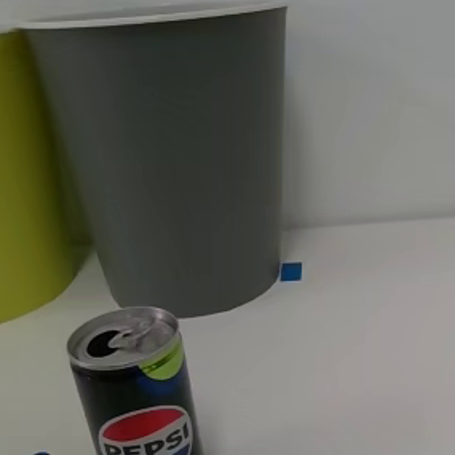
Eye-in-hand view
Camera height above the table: 25 cm.
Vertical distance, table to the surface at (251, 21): 22 cm.
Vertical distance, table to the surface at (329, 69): 16 cm.
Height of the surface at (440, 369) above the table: 0 cm.
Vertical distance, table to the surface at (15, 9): 24 cm.
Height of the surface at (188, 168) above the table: 13 cm.
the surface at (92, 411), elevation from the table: 8 cm.
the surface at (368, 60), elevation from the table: 17 cm.
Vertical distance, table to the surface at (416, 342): 0 cm.
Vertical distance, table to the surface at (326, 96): 14 cm.
